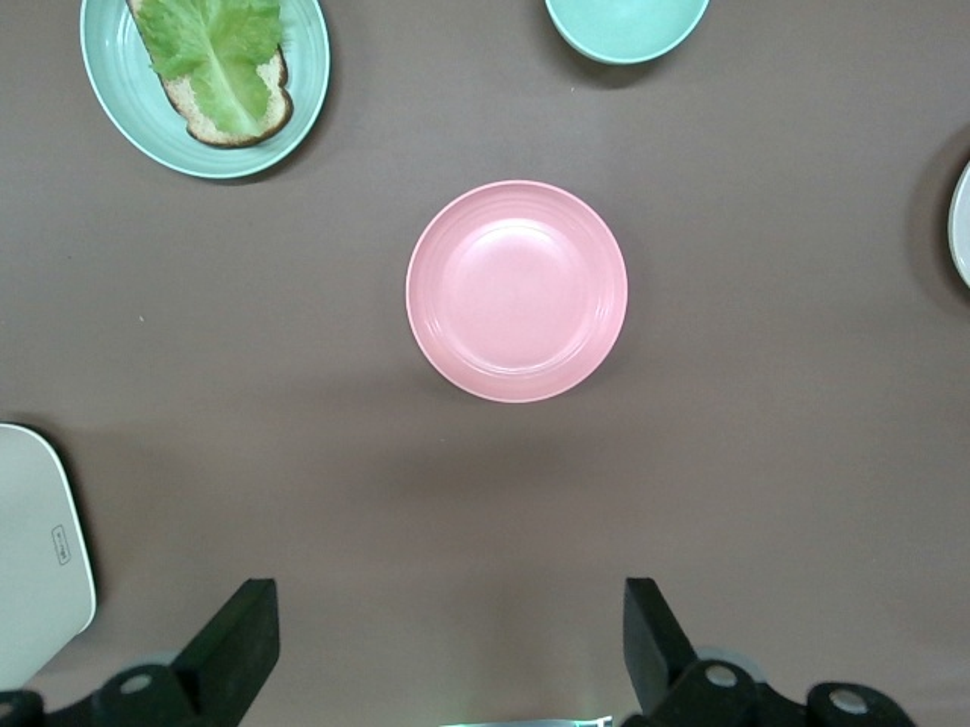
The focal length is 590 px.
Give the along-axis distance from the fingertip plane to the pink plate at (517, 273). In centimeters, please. Around 38.7 centimeters to go.
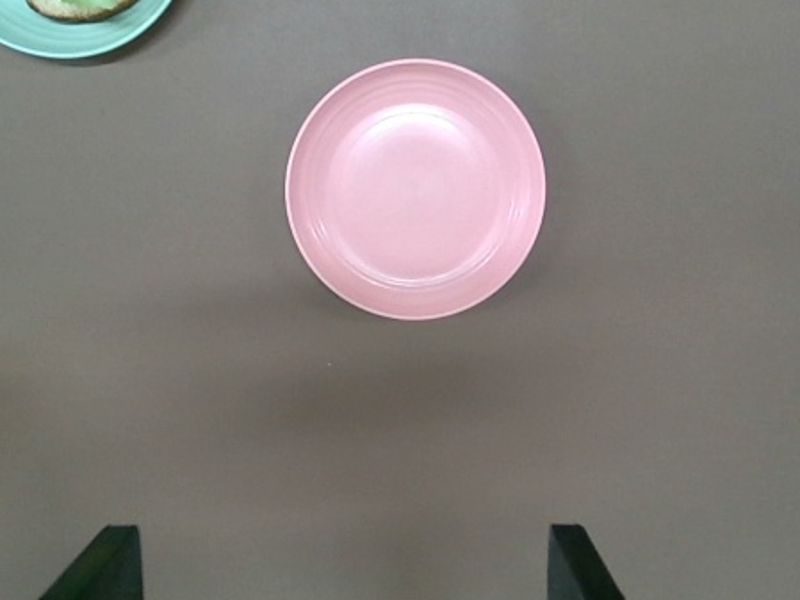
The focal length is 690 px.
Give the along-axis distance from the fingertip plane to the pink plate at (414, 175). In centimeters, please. Around 38.8 centimeters to go.
